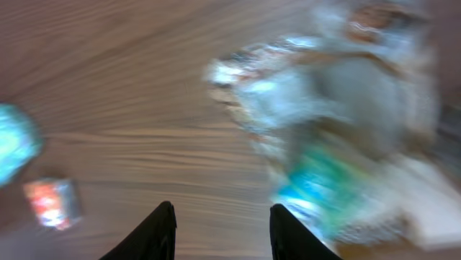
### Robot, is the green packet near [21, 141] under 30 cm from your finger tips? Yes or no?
No

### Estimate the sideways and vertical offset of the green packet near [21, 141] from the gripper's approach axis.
Left by 28.7 cm, down by 7.8 cm

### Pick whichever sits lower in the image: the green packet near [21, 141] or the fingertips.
The fingertips

